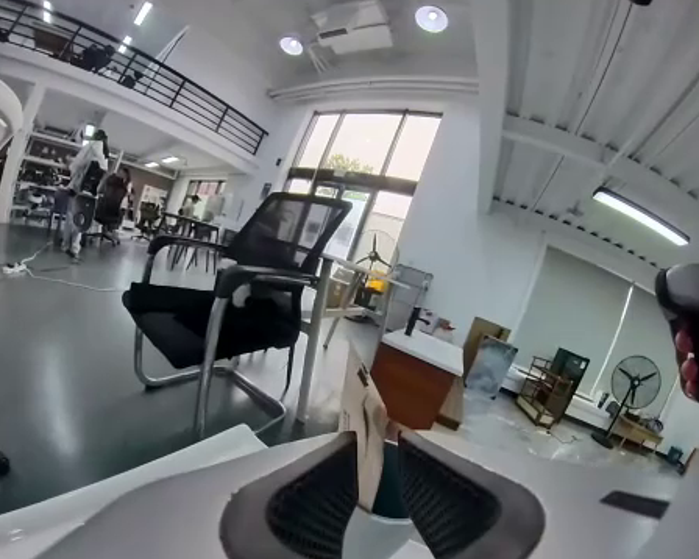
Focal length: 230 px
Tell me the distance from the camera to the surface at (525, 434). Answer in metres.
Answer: Somewhere near 1.77 m.
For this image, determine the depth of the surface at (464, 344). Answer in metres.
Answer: I'd estimate 3.33 m.
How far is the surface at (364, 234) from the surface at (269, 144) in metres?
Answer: About 3.66 m.
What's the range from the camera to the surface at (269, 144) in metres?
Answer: Maybe 5.72 m.
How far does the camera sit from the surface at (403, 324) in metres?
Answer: Estimated at 3.73 m.
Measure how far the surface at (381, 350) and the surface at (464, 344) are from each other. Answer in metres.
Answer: It's about 2.88 m.
